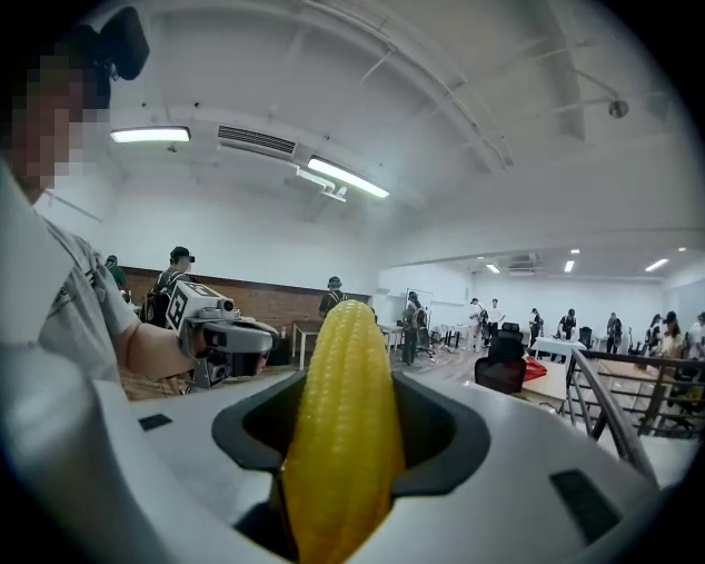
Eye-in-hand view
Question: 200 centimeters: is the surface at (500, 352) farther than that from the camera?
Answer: no

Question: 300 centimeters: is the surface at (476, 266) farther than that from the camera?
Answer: yes

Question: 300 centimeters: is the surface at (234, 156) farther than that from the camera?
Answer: no

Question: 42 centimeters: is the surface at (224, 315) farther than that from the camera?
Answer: no

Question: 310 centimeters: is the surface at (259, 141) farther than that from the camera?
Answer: no

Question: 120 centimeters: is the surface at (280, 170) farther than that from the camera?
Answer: yes

